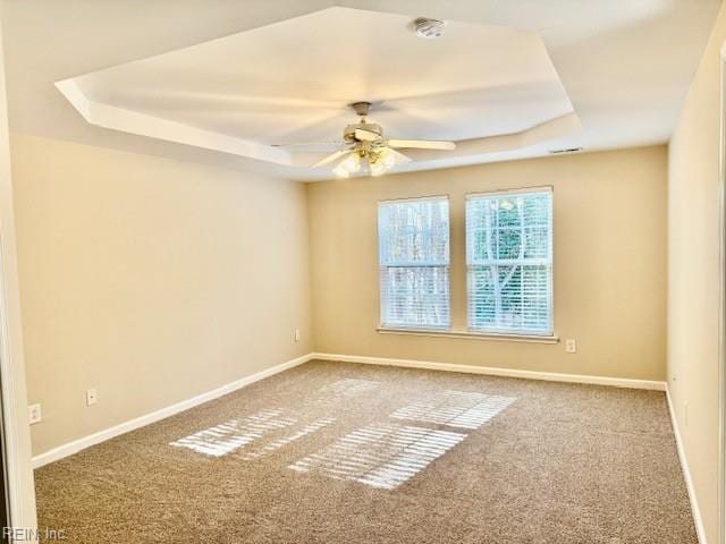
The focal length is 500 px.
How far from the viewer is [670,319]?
13.7 feet

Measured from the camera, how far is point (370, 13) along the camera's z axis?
7.08 ft

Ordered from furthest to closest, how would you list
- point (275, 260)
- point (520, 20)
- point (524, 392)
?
1. point (275, 260)
2. point (524, 392)
3. point (520, 20)

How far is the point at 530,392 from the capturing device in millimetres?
4730

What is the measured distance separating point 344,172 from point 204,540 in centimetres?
242

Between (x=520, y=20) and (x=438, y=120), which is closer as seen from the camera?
(x=520, y=20)

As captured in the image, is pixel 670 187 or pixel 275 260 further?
pixel 275 260

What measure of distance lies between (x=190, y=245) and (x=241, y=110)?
155cm

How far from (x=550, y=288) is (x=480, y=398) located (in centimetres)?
137

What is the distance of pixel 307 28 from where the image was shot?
7.59 feet

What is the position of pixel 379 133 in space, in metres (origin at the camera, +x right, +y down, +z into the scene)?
(0.11, -0.94, 3.41)

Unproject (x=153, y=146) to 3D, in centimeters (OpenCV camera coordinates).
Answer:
(-165, -99, 397)

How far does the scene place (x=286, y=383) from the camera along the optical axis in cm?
530

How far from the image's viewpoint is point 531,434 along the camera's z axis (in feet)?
12.1

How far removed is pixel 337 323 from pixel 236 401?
74.8 inches

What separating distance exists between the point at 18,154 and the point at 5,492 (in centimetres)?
268

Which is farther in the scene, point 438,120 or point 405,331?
point 405,331

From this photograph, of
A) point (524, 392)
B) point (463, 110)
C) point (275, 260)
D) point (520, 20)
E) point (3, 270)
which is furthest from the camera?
point (275, 260)

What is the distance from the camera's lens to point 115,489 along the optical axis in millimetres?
3018

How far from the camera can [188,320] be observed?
15.1 feet

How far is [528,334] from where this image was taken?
520 centimetres

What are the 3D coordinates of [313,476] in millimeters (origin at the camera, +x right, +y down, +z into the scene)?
(-306, 1271, 3121)

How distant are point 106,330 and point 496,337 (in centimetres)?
372
